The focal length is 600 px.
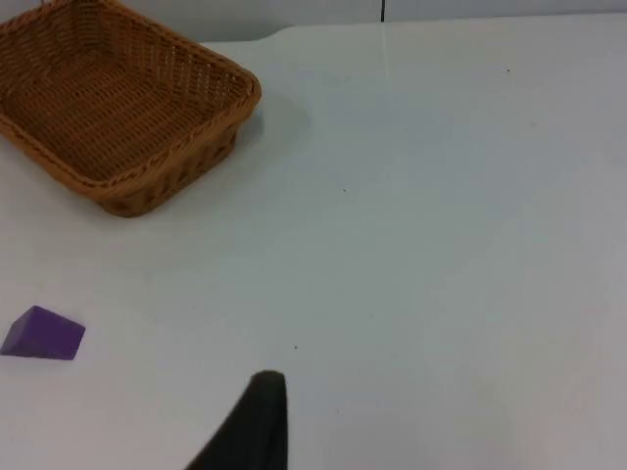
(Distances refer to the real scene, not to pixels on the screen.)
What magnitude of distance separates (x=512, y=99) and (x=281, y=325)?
0.35 meters

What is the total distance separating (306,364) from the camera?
42.7 cm

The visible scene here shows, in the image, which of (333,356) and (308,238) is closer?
(333,356)

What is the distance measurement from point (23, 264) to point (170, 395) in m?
0.19

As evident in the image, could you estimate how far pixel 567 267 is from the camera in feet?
1.55

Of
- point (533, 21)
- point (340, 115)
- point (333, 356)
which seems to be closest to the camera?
point (333, 356)

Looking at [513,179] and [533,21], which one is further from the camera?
[533,21]

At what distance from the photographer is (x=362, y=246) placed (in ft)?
1.63

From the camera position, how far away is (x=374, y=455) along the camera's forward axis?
0.38 meters

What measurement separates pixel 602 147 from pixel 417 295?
25.1cm

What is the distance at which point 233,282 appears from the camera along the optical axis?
0.48m

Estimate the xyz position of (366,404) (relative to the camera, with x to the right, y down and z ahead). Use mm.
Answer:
(37, 104, 405)

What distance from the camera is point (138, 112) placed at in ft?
2.02

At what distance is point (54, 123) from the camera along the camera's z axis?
60.8 centimetres

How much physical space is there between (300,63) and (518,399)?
0.44m

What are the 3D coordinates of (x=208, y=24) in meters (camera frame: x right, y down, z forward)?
(-0.126, -0.275, 0.726)

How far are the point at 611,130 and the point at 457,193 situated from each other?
17.7cm

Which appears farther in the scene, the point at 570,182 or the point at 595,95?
the point at 595,95

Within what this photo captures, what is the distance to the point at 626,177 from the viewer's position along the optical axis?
0.54m

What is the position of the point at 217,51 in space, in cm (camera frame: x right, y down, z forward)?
(-11.1, -23.5, 70.2)

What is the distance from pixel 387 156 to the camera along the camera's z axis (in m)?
0.57

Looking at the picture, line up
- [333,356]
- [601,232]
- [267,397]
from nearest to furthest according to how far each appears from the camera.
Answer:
[267,397], [333,356], [601,232]

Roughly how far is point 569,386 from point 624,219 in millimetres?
174
